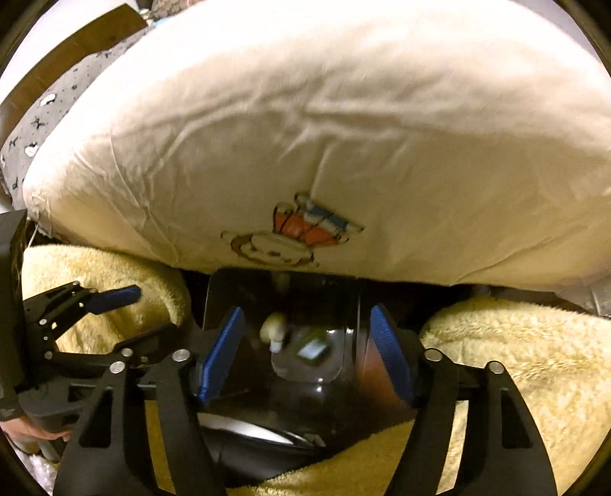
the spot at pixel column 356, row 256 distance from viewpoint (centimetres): 17.7
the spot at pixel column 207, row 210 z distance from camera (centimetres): 14.5
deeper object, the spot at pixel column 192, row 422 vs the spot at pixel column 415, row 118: spot at pixel column 415, row 118
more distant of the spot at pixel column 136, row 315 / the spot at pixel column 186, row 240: spot at pixel column 136, row 315
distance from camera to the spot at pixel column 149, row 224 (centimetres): 16.8
